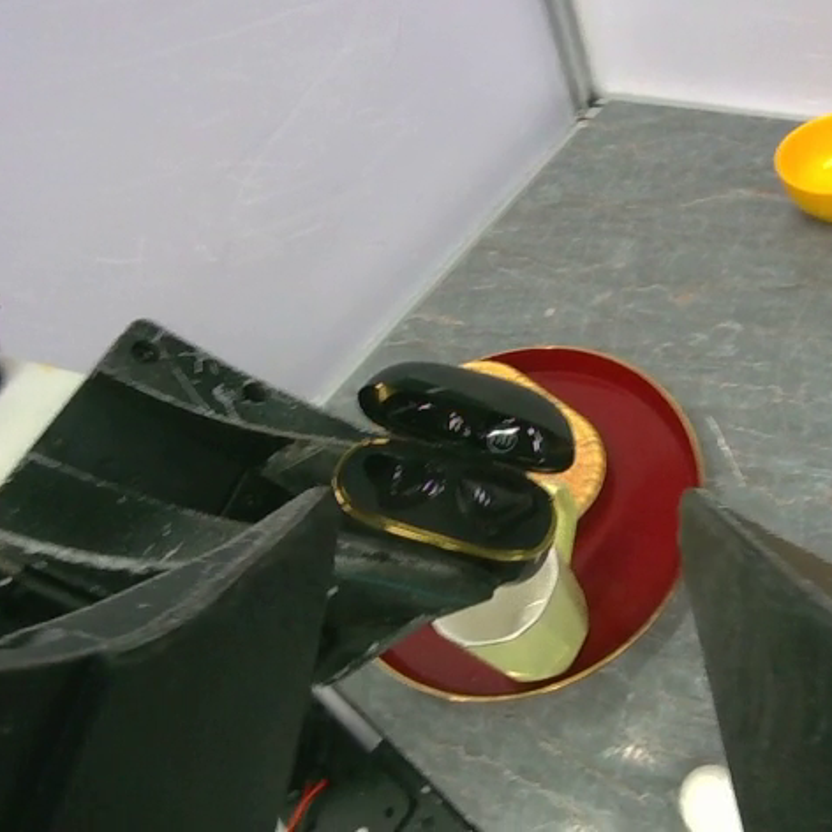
How far forward until the jaws are level with the red plate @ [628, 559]? 0.158 m
Sideways distance, fingertips to the red plate? 0.083 m right
